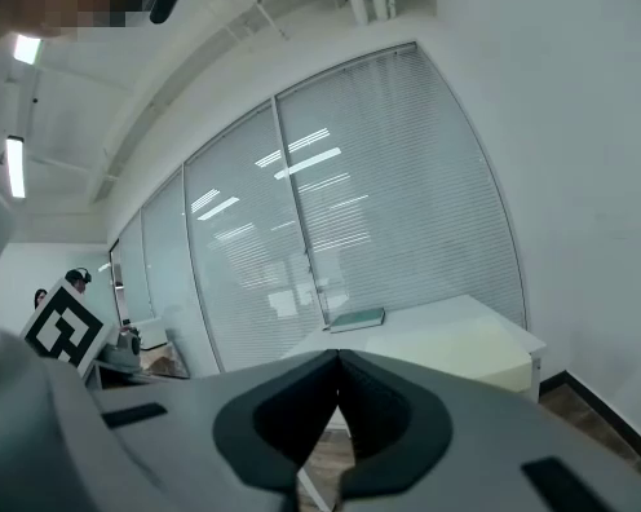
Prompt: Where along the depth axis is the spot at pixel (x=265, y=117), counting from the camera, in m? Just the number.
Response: 1.297

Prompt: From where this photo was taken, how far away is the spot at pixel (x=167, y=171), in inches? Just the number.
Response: 74.2

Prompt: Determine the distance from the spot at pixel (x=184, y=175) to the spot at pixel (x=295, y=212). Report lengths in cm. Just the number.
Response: 148.4

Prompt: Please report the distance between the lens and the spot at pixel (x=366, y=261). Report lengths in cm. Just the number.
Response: 101.8

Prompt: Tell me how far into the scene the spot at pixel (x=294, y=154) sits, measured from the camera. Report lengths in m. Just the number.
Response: 1.195

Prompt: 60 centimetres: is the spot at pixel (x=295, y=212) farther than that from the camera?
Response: Yes.

